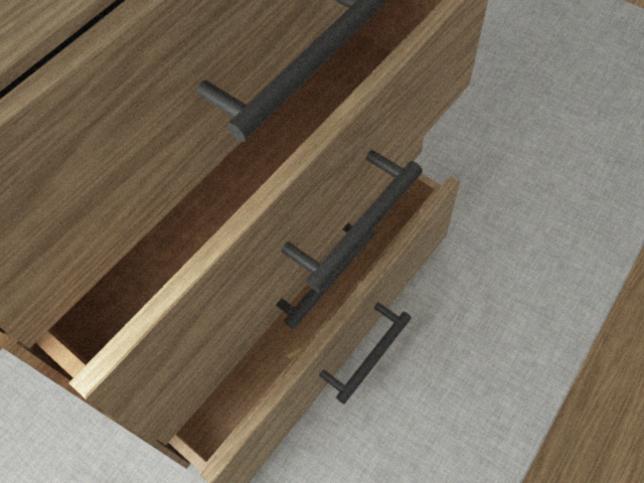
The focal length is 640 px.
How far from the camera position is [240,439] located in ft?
1.722

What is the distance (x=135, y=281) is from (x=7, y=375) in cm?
33.1

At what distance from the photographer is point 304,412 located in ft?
2.098

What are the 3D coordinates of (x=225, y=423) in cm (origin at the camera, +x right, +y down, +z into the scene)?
(-9.6, 18.1, 64.2)

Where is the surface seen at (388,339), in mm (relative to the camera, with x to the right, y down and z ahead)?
(64, 93, 611)

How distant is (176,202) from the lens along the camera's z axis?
335 millimetres

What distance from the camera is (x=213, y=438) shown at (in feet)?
2.084

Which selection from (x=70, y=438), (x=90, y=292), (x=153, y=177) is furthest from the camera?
(x=70, y=438)

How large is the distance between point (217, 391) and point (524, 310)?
0.335 metres

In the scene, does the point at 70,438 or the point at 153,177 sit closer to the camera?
the point at 153,177

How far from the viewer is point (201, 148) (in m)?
0.326

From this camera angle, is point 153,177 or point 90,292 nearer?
point 153,177

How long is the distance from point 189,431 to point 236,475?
3.86 inches

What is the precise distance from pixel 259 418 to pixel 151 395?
0.189 m

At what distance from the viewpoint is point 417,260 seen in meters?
0.672

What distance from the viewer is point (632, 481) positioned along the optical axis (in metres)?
1.221

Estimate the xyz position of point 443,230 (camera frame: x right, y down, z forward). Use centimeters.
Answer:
(13.2, -1.2, 69.9)

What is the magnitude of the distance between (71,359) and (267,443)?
29.3 cm

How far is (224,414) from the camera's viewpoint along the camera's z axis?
64.6 cm

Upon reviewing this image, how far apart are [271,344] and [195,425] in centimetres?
11.0

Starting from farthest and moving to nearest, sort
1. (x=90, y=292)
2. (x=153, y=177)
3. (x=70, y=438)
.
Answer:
(x=70, y=438)
(x=90, y=292)
(x=153, y=177)

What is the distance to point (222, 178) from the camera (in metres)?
0.487
